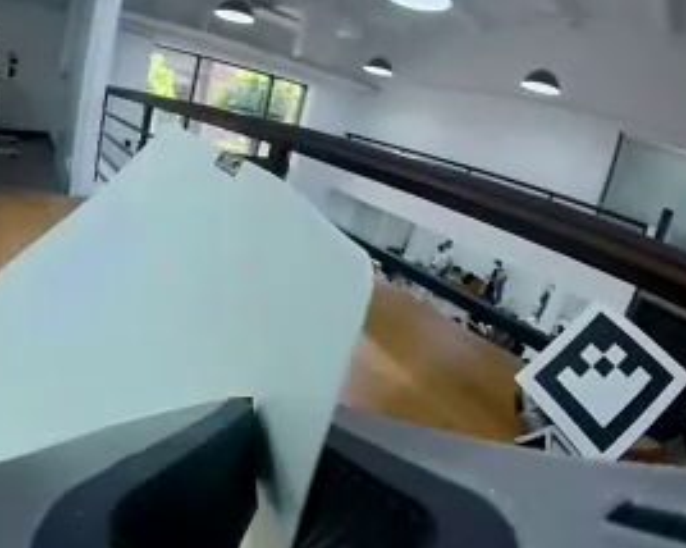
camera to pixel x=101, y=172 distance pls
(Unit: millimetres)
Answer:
2800 mm
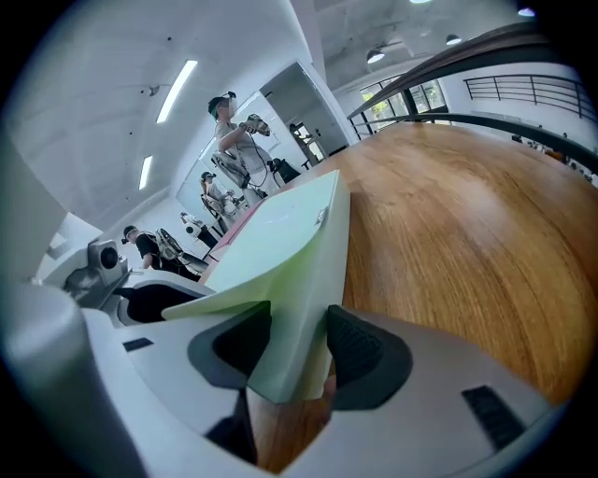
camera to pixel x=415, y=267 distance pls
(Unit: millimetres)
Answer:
112 mm
